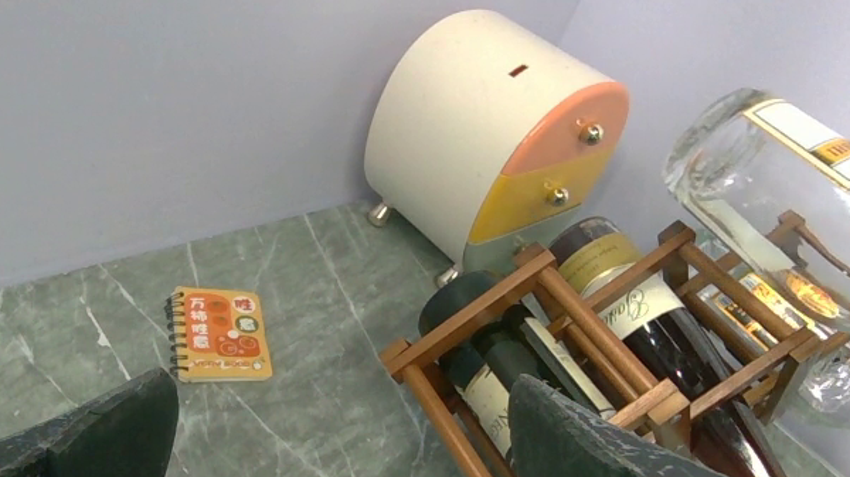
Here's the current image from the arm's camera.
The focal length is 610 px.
Input: Dragging the dark bottle at x=648, y=319 to the right in the image: toward the centre or away from the centre?
1: away from the centre
2: toward the centre
Output: 1: away from the centre
Input: As the camera sees it, on which side, left or right, is the dark bottle at x=648, y=319 free to be touched without a sideways swipe also catching the orange notebook?
1: right
2: left
Output: 1: right
Input: If the image is split into two equal columns numbered 0 and 1 from the right, which holds the wine rack at x=656, y=406, column 1 or column 0?
1: column 1
2: column 0
Output: 2: column 0
